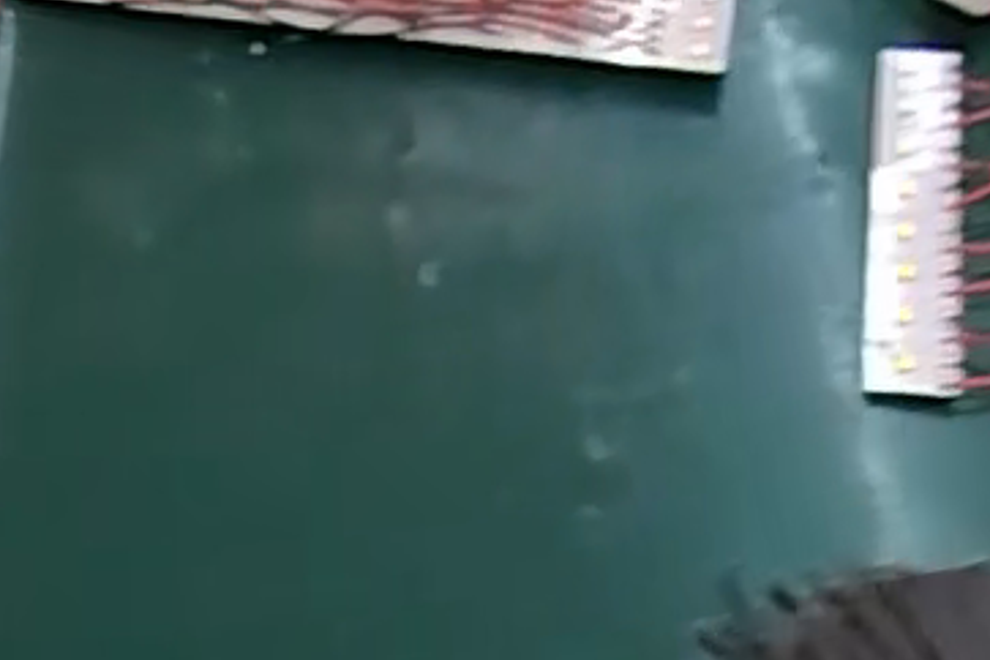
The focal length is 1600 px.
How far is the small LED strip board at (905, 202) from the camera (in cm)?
45.2
